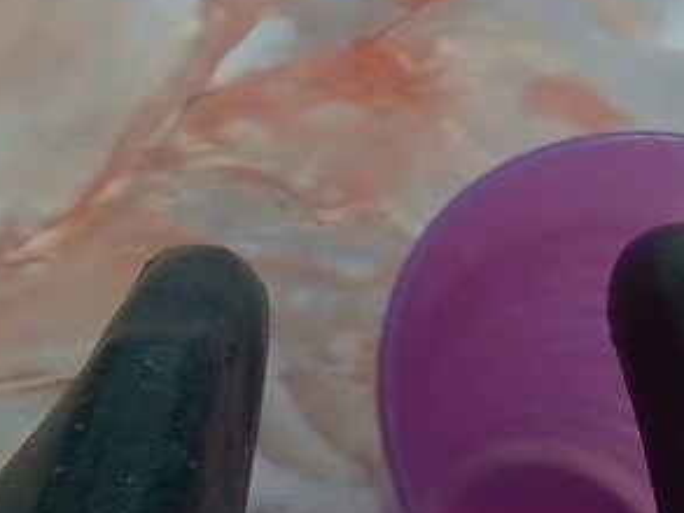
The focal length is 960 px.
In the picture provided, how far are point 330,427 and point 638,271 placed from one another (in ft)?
0.319

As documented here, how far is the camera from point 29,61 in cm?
23.7

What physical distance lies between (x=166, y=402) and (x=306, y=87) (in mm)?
175

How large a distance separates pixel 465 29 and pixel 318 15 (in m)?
0.039

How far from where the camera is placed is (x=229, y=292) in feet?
0.306

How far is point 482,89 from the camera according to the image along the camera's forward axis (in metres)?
0.240

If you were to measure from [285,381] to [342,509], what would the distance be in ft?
0.093

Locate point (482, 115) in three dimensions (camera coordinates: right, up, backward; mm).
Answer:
(35, 35, -235)

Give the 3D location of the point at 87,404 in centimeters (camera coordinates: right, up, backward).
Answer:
(-1.9, -1.1, -7.1)

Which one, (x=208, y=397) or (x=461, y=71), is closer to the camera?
(x=208, y=397)

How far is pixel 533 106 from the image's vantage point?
237mm

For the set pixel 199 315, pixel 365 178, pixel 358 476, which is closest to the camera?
pixel 199 315

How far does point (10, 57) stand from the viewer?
238 mm

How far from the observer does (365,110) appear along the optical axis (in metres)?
0.233

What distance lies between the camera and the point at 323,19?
252 millimetres

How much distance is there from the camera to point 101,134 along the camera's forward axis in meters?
0.225

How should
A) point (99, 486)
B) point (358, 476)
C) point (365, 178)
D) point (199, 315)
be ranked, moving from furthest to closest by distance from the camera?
point (365, 178)
point (358, 476)
point (199, 315)
point (99, 486)

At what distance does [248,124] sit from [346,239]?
0.040 m

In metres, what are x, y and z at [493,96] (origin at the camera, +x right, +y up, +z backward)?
(0.038, 0.040, -0.239)

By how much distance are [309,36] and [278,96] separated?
2.3cm

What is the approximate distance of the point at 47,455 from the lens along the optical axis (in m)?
0.066

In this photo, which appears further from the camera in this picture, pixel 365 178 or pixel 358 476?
pixel 365 178
